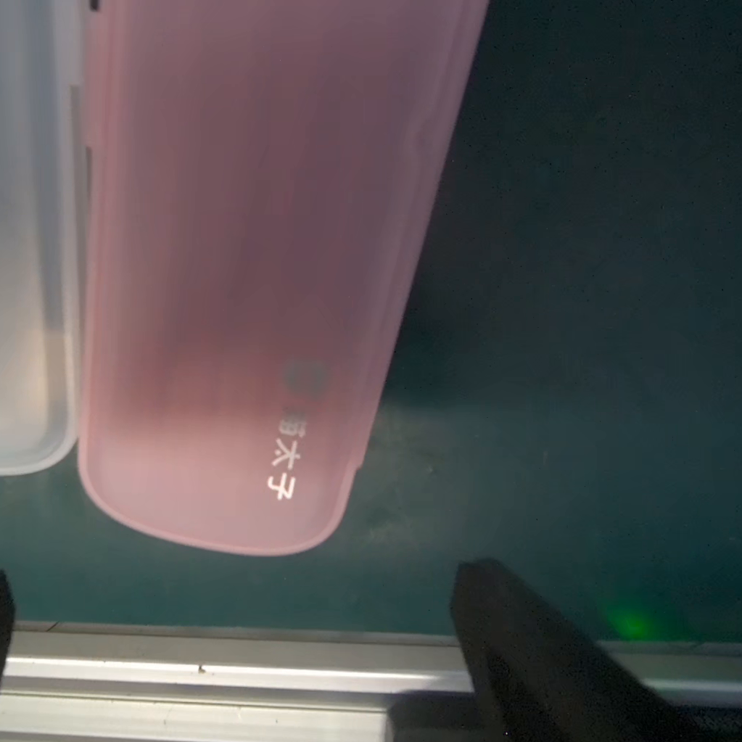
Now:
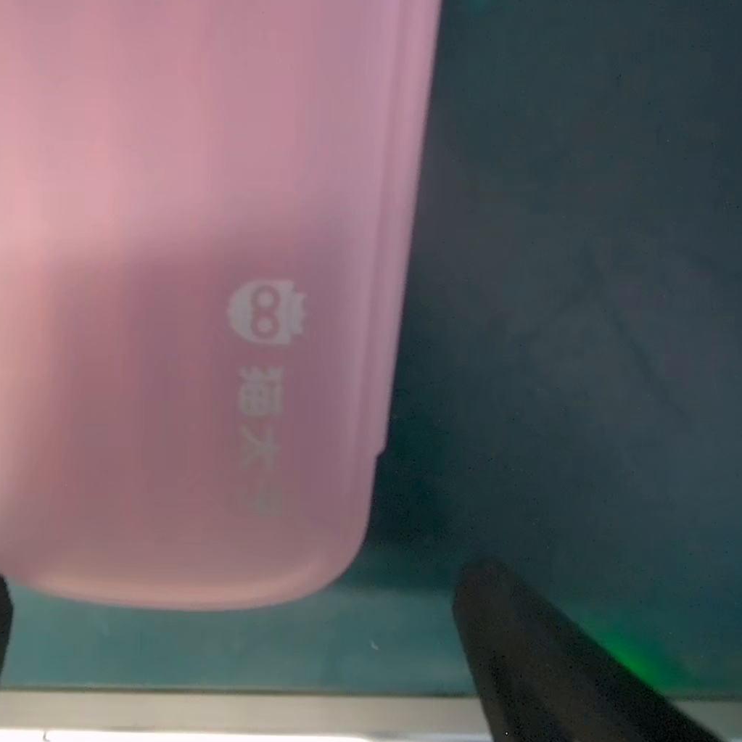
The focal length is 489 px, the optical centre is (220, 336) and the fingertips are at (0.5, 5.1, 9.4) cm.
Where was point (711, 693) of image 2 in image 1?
[708, 644]
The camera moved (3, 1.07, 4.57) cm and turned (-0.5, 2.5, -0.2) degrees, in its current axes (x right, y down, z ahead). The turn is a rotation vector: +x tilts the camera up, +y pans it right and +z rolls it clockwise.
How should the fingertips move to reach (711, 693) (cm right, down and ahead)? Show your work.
In image 1: (708, 644)
Lens distortion: small
Without the rotation = (708, 644) rotated by (0.5, -2.5, 0.2) degrees = (664, 627)
Parallax in y = 627 - 693 = -66 px
Pixels from centre = 627 - 336 = 291 px
Depth = (focal length × move down - pixels from centre × move ahead) / parallax = (489 × 1.07 - 291 × 4.57) / (-66) = (523.23 - 1329.87) / (-66) = -806.64 / (-66) = 12.2 cm
Right of the camera ≈ 12.3 cm
Down from the camera ≈ 8.3 cm
From the fingertips = (right, down, depth) - fingertips = (12.3, 8.3, 12.2) - (0.5, 5.1, 9.4) = (11.8, 3.2, 2.8) cm
Would closing now pinch that exact spot? no
